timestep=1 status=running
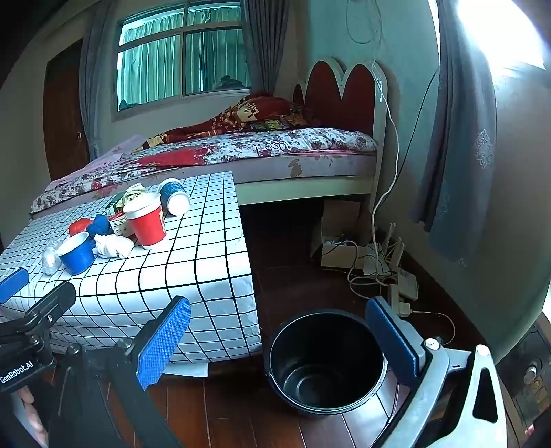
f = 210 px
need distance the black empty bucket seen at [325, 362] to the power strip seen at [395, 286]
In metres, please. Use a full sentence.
The power strip seen at [395, 286] lies at a distance from the black empty bucket seen at [325, 362] of about 0.408 meters.
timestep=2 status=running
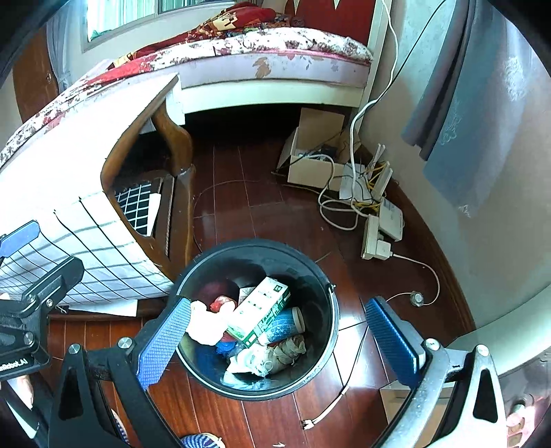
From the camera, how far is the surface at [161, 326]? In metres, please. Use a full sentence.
Along the camera's viewing axis, the surface at [161, 326] is 0.078 meters out.
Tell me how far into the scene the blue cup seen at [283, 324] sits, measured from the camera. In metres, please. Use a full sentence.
From the lens, the blue cup seen at [283, 324] is about 0.363 meters away.
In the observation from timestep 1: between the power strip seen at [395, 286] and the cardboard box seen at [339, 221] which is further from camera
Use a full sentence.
Comparing how far the power strip seen at [395, 286] and the cardboard box seen at [339, 221] are from the camera, the farther is the cardboard box.
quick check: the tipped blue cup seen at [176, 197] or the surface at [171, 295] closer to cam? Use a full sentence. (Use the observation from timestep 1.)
Between the tipped blue cup seen at [176, 197] and the surface at [171, 295], the lens is nearest to the surface at [171, 295].
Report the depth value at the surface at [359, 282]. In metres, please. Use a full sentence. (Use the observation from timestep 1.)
The surface at [359, 282] lies at roughly 0.819 meters from the camera.
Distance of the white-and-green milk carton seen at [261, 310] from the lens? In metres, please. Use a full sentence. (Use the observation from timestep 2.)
The white-and-green milk carton seen at [261, 310] is at a depth of 0.341 meters.
